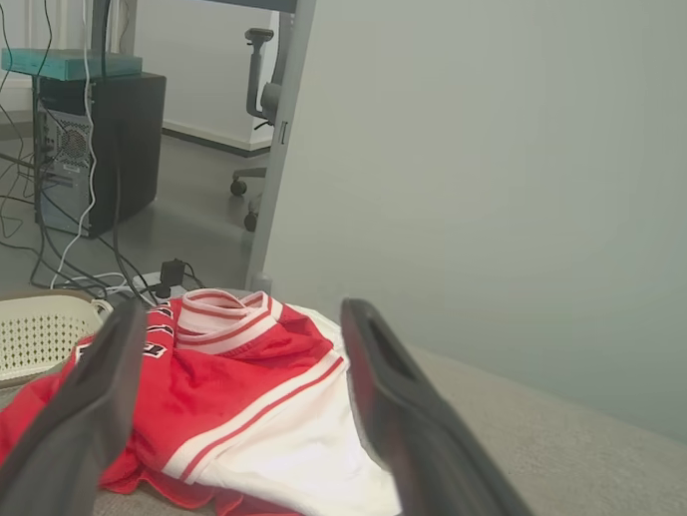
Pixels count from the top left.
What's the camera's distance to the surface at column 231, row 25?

about 2.72 metres

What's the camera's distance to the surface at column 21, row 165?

about 1.83 metres

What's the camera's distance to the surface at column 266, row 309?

about 0.34 metres

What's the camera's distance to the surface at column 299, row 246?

about 0.82 metres

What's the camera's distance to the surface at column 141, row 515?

about 0.24 metres

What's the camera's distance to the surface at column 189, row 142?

about 2.95 metres

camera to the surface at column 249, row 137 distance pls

about 2.86 metres

